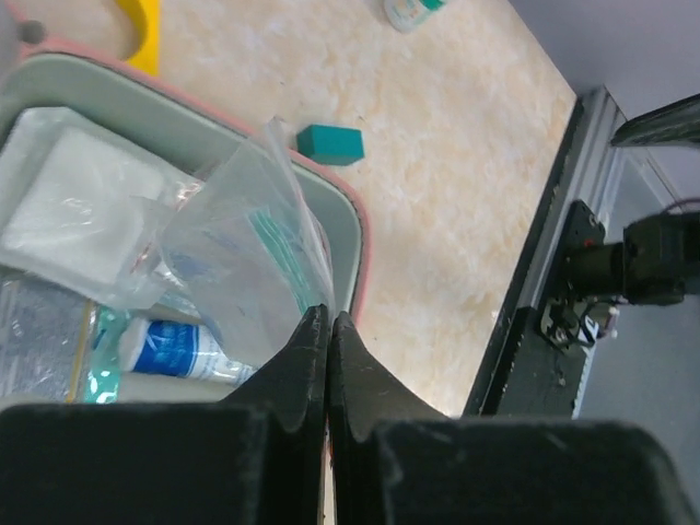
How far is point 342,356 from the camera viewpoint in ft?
0.341

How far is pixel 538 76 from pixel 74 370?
24.43 inches

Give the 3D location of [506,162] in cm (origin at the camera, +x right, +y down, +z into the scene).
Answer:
(18.2, -11.7, 55.8)

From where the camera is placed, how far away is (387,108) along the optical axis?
0.459m

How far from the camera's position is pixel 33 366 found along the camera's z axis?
0.804 feet

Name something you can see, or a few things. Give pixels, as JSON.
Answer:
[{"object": "clear zip bag", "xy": [240, 252]}]

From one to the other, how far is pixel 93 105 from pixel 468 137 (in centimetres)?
38.3

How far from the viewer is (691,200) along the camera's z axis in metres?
0.797

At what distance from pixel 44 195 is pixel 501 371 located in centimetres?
44.5

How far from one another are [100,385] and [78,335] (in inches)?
1.30

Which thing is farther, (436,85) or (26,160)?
(436,85)

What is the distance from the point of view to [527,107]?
0.598 m

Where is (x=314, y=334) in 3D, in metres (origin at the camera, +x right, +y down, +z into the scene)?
(-0.009, 0.018, 0.119)

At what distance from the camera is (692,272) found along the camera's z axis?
455 millimetres

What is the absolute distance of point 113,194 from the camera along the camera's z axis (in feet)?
0.869

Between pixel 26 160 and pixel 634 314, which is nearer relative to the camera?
pixel 26 160

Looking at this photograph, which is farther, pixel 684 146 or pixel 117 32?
pixel 117 32

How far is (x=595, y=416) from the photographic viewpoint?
1.906 ft
